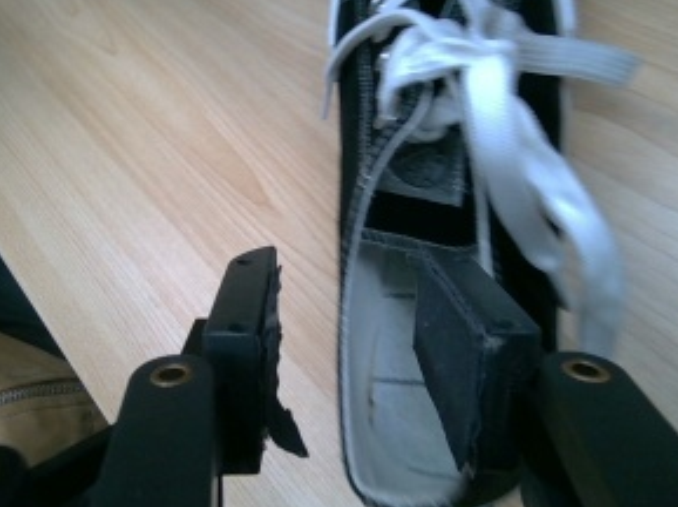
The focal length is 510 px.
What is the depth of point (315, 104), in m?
0.235
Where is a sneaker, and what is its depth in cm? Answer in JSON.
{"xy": [465, 200], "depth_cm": 13.8}
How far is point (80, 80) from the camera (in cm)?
29.2
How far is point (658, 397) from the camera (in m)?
0.163
